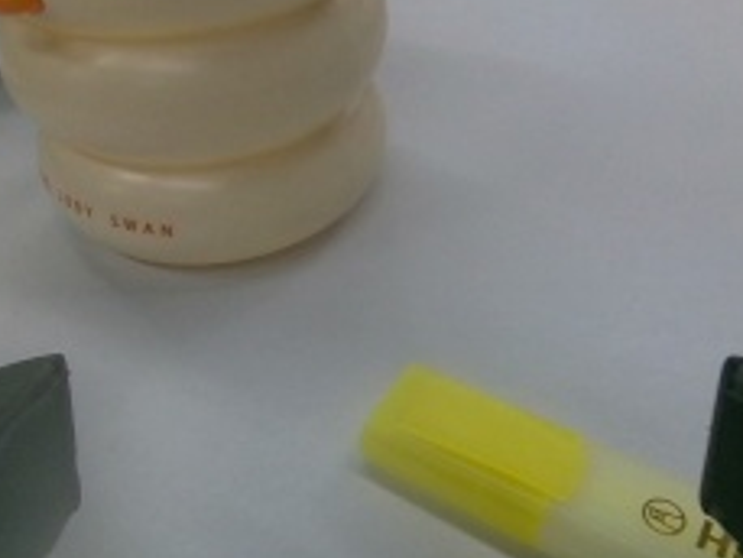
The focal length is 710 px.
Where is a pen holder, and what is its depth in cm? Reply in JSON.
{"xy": [189, 56], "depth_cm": 15.1}
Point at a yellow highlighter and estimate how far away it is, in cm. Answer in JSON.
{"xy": [579, 510], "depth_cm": 12.7}
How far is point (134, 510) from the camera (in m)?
0.15
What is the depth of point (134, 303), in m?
0.19
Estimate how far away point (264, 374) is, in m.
0.17
